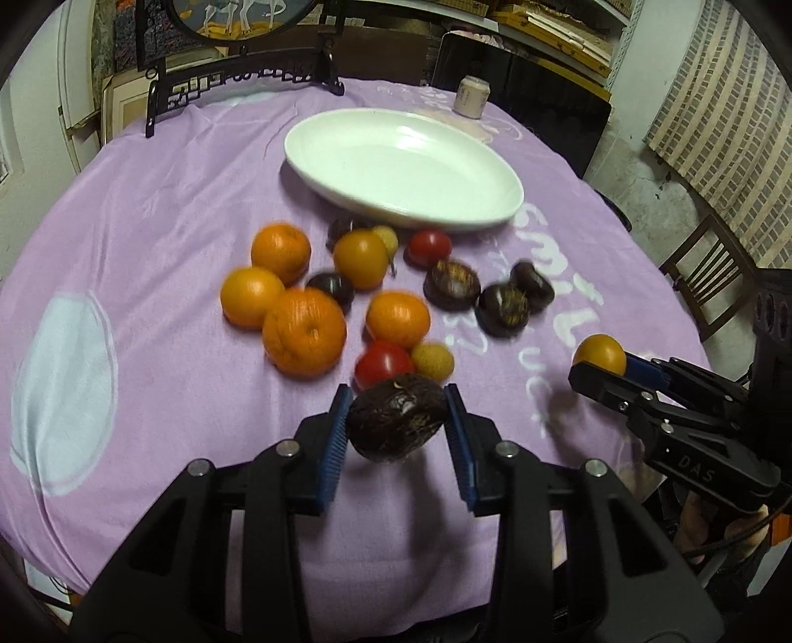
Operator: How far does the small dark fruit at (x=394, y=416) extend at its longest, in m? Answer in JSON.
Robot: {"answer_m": 0.039}
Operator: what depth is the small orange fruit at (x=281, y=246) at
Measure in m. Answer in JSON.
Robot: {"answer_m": 0.174}
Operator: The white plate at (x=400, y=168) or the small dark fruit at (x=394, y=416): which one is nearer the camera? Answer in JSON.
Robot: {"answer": "small dark fruit"}
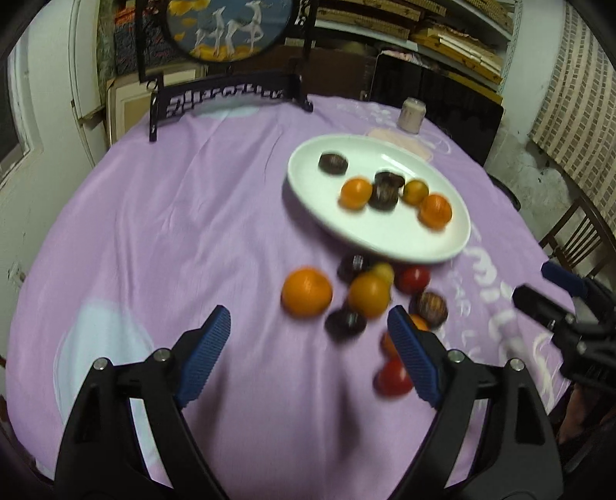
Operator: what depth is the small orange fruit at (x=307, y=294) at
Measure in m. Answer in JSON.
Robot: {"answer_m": 0.173}
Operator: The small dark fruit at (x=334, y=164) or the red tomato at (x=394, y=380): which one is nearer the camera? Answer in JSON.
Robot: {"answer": "red tomato"}
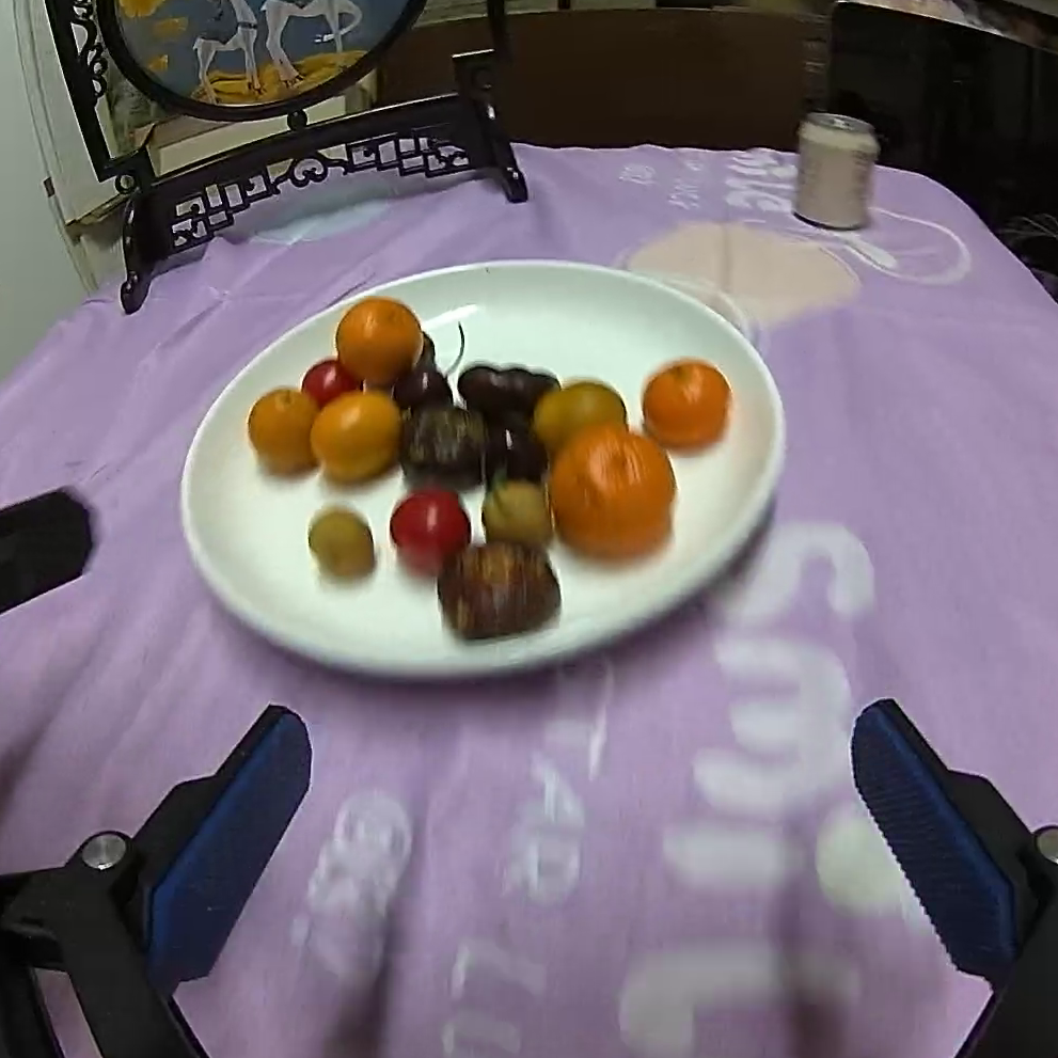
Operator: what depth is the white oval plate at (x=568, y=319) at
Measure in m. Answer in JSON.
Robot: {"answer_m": 0.342}
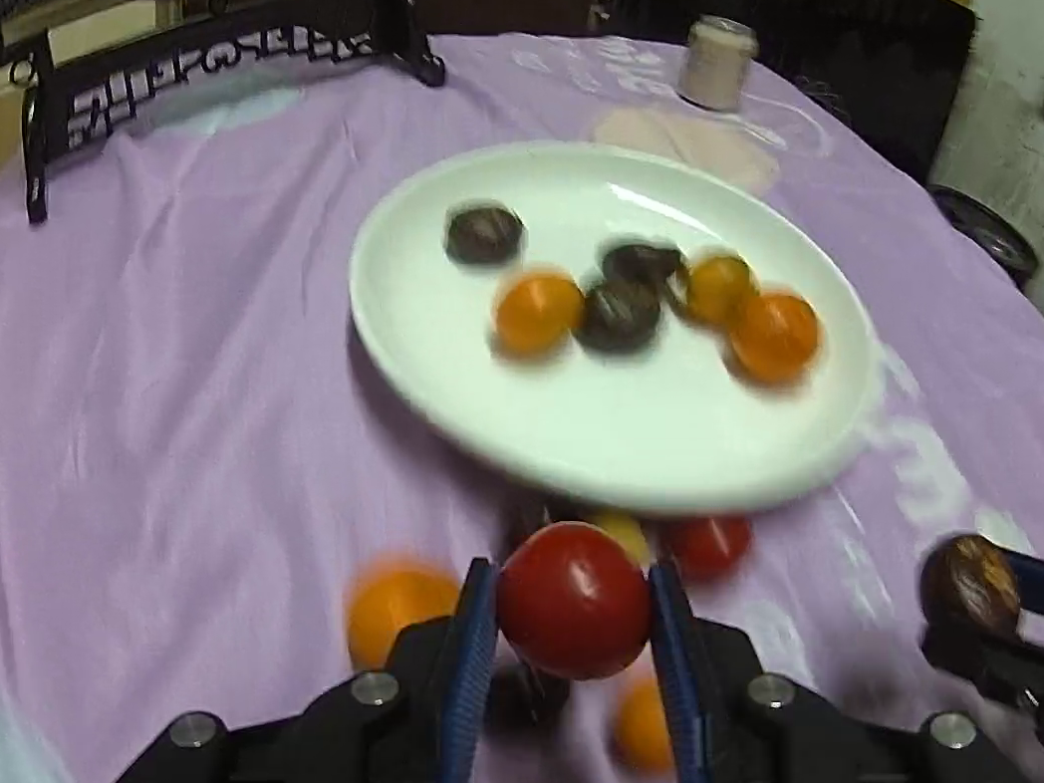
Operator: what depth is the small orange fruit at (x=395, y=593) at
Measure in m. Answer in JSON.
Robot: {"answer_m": 0.166}
